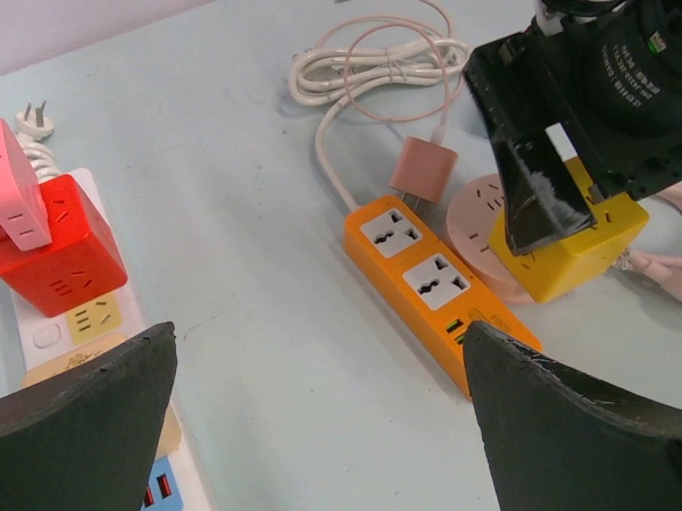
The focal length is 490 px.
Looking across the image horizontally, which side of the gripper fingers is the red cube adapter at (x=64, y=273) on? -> Left.
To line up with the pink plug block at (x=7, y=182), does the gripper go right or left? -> Left.
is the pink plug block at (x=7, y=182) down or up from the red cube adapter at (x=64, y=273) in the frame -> Up.
